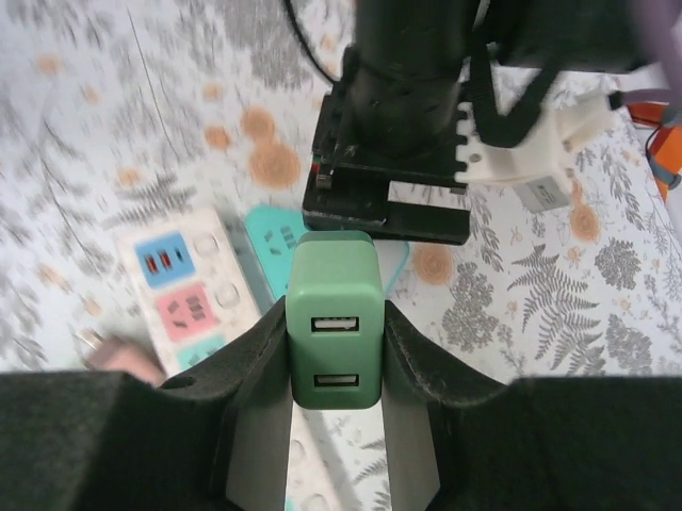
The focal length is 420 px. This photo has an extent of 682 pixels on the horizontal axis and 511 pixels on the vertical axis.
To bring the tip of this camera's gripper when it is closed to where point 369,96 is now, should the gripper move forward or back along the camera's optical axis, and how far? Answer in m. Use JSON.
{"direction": "forward", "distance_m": 0.062}

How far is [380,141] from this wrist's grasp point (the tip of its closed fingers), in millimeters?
119

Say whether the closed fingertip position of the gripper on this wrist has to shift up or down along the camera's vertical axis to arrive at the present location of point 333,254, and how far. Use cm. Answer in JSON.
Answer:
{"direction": "up", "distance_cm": 1.9}

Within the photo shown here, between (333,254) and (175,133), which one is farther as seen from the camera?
(175,133)

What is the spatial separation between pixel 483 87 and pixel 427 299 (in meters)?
0.232

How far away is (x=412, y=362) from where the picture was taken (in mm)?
87

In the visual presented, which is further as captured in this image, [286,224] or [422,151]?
[286,224]

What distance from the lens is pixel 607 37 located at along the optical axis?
0.165m

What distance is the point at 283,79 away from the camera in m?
0.402

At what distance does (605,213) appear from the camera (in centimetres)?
47.2

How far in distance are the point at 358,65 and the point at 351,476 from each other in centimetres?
30.6

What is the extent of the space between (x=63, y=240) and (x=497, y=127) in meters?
0.320

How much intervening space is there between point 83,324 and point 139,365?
7.0cm

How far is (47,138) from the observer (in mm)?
335

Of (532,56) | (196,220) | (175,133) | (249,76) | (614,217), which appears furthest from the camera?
(614,217)

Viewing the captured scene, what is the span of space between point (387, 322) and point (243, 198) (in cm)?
27.8

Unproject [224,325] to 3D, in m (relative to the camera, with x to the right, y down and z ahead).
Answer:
(-0.088, 0.053, 0.311)

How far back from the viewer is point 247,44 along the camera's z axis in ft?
1.312

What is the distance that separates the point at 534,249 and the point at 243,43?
0.357 meters

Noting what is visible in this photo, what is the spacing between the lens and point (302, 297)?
0.351ft

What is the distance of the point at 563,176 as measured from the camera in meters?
0.234

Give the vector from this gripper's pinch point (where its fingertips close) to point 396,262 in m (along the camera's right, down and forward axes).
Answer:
(0.046, -0.012, 0.196)

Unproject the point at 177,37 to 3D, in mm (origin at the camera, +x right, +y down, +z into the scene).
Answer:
(-153, -199, 383)

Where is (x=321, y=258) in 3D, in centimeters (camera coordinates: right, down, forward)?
(-0.6, 0.1, 12.0)

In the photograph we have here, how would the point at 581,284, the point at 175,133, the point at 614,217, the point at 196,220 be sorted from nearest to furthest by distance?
1. the point at 196,220
2. the point at 175,133
3. the point at 581,284
4. the point at 614,217

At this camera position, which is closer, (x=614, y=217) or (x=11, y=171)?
(x=11, y=171)

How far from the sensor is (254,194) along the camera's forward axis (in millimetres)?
370
